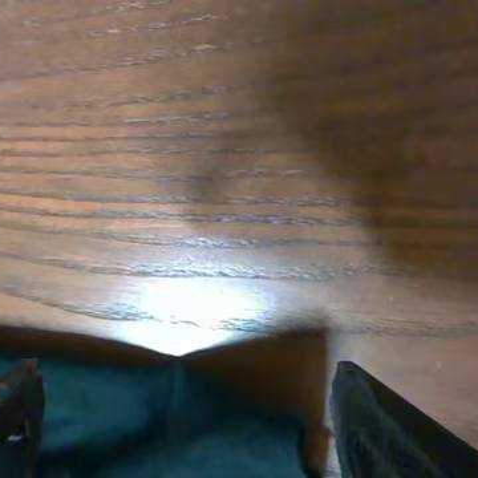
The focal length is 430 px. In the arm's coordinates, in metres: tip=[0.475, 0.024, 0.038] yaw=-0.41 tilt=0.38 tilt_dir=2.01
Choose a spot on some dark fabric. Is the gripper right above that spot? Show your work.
Dark fabric: pixel (140, 422)
Spot straight below the gripper: (229, 319)
Gap right in the picture: about -0.031 m
Gap up in the picture: about -0.042 m
Picture right, in the arm's axes = (cos(yaw), sin(yaw)) = (cos(-0.41), sin(-0.41)) = (0.917, -0.399)
Picture up, in the arm's axes = (-sin(yaw), cos(yaw)) = (0.399, 0.917)
Move = gap right * picture right + gap up * picture up = -0.031 * (0.917, -0.399) + (-0.042) * (0.399, 0.917) = (-0.045, -0.026) m
New position = tip + move = (0.475, 0.024) + (-0.045, -0.026) = (0.430, -0.002) m
Length of the move = sqrt((-0.045)^2 + (-0.026)^2) = 0.052 m
Lined up (within 0.02 m)? 0.052 >= 0.02, so no
